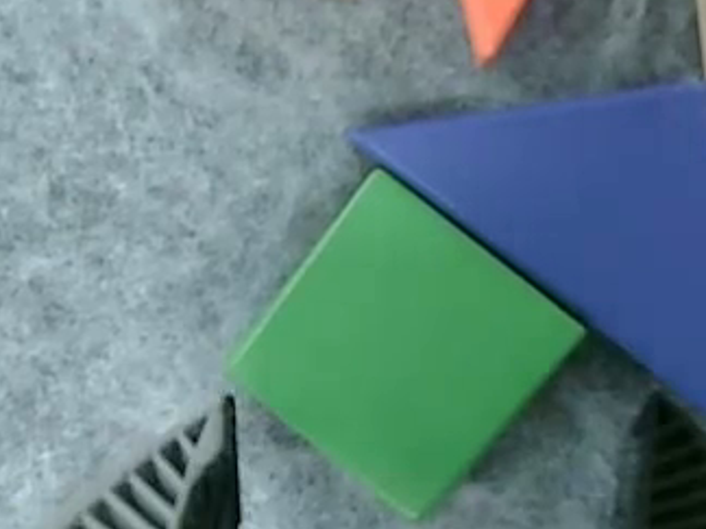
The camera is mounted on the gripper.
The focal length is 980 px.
Input: the depth at the green square located at x=404, y=342?
Output: approx. 13.3 centimeters
Input: does the point at x=415, y=399 exceed 7.9 centimeters in distance from the camera
Output: yes
Input: I'd like the distance from the camera to the point at x=236, y=223.
Output: approx. 14.4 centimeters
Input: Please tell me the depth of the point at x=312, y=388 as seen from the camera.
Output: approx. 13.4 centimeters
